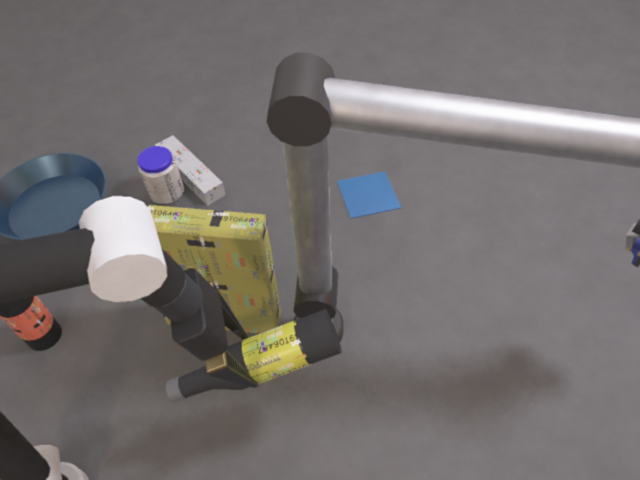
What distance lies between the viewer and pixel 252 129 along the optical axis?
130.2 centimetres

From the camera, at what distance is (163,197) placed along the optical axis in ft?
3.751

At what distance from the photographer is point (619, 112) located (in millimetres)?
1303

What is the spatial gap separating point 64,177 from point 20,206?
10.8cm

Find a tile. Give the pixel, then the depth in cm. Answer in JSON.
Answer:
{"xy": [368, 194], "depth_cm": 116.3}

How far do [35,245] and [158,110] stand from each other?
980 millimetres

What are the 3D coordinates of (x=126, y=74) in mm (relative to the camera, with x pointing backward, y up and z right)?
(-1448, 433, -506)

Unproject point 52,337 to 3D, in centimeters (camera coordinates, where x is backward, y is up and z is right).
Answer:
(-95.7, -16.8, -46.2)

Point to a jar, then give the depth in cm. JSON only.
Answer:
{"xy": [160, 174], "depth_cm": 109.7}

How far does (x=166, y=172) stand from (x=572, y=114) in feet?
2.551

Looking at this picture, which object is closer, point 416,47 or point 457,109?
point 457,109

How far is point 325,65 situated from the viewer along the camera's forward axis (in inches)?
22.50

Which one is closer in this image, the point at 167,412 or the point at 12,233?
the point at 167,412

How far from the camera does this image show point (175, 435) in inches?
34.11

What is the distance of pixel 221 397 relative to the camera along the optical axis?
902mm

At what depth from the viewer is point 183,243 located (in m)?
0.782

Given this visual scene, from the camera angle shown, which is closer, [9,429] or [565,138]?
[565,138]

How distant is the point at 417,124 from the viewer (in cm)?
55.8

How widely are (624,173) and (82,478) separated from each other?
3.840 ft
